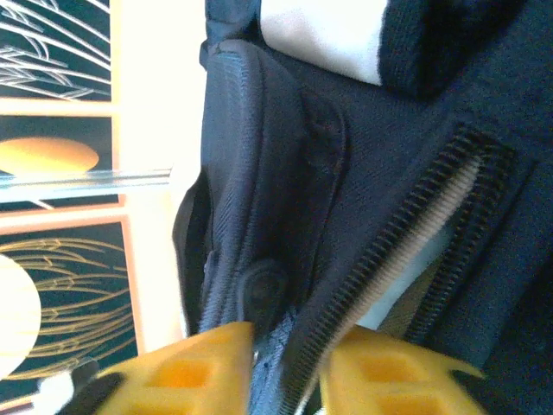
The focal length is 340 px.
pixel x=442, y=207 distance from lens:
6.8 cm
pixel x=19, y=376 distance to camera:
61.0 cm
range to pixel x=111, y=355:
67.2 cm
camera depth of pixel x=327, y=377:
7.3 cm
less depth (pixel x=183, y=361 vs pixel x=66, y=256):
pixel x=183, y=361
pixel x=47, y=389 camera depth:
29.4 cm
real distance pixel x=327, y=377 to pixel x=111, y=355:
73.2 cm
